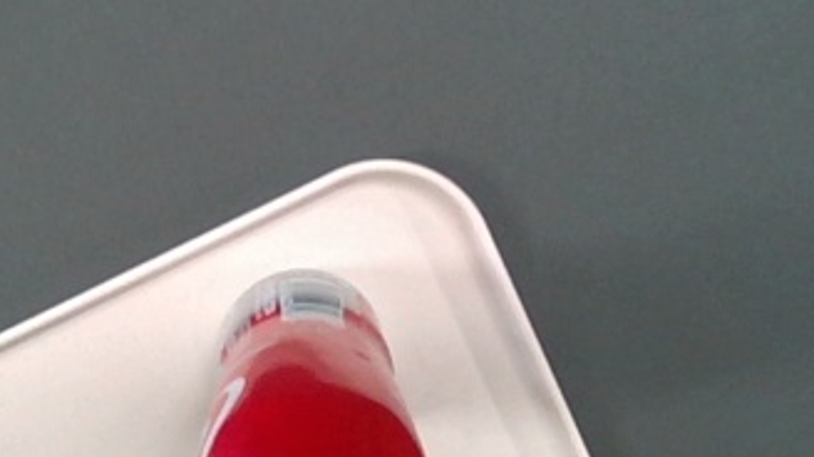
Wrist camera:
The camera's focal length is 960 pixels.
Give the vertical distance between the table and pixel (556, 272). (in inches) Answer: It's 0.0 inches up.
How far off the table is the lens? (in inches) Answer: The camera is at 11.8 inches.
